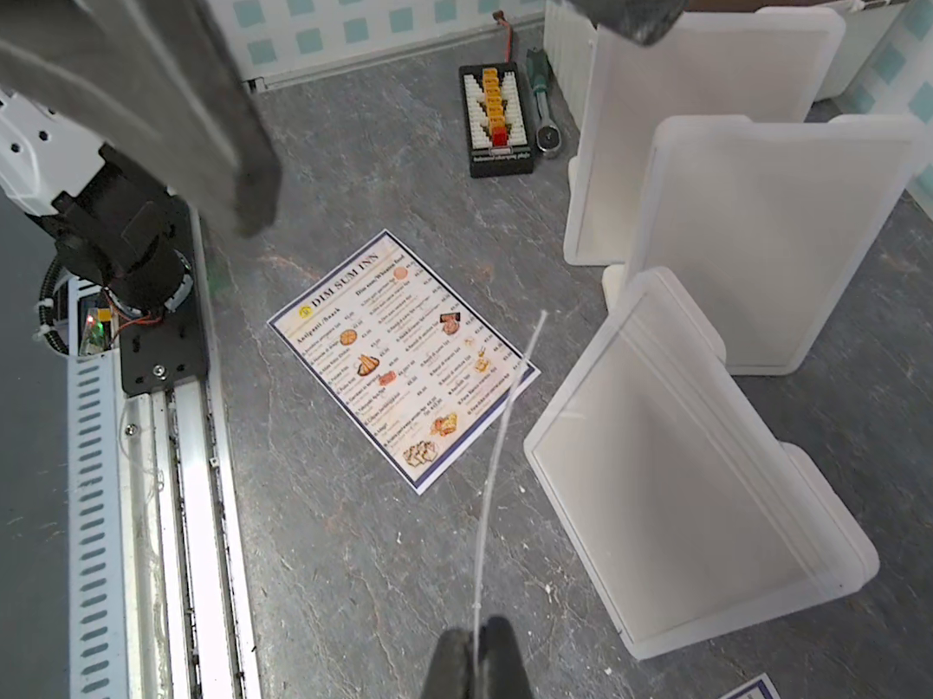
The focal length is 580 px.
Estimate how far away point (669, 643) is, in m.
0.386
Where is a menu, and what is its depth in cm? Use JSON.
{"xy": [404, 354], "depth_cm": 52.7}
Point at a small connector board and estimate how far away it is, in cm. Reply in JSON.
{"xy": [496, 124], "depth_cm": 62.5}
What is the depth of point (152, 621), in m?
0.431
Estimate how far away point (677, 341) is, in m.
0.311
